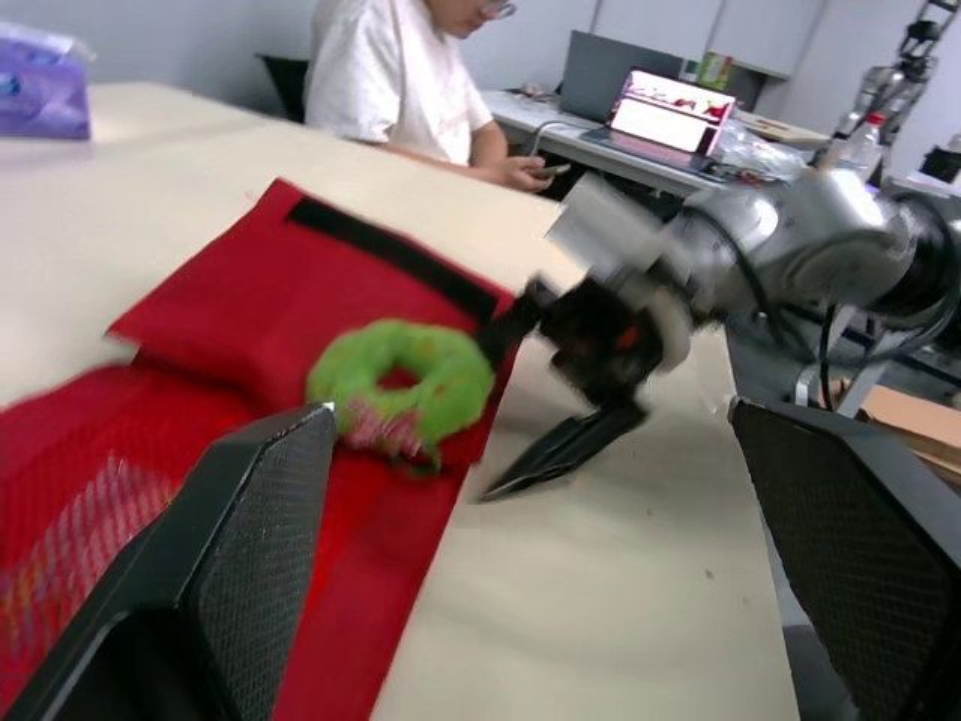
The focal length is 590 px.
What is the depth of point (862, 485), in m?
0.069
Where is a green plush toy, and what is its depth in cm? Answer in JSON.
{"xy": [406, 421], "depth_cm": 24.6}
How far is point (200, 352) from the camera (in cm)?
25.5
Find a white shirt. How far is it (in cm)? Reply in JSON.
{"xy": [388, 81], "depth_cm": 95.5}
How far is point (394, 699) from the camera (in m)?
0.174
